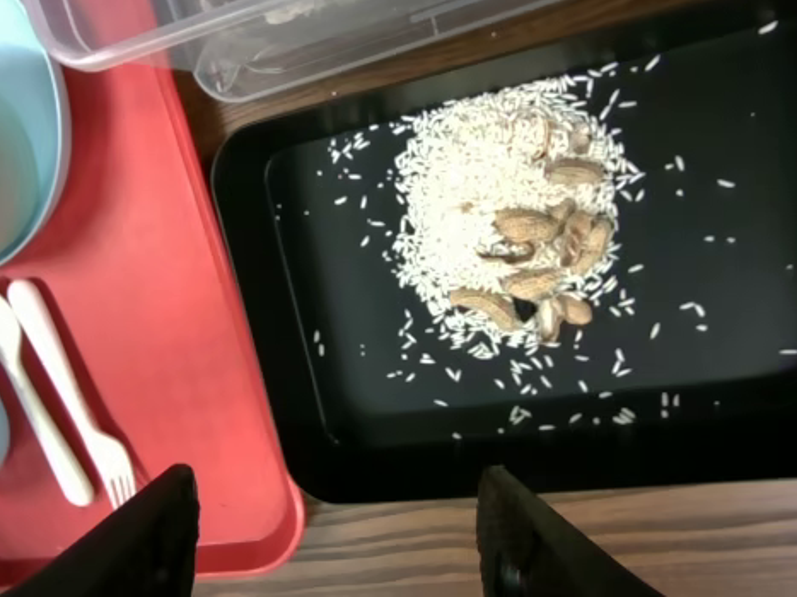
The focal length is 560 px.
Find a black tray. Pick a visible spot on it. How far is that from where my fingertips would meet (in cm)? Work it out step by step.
Where the fingertips would meet: at (335, 491), depth ≈ 9.5 cm
Black tray: at (760, 104), depth ≈ 22.4 cm
Ahead = object depth - fingertip depth = 22.4 - 9.5 = 12.9 cm
Right of the fingertips ≈ 17.3 cm
Down from the fingertips ≈ -11.0 cm
Total distance = √(ahead² + right² + down²) = √(12.9² + 17.3² + (-11.0)²) = 24.2 cm
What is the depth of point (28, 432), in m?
0.363
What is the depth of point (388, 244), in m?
0.274
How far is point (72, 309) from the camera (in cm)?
33.1
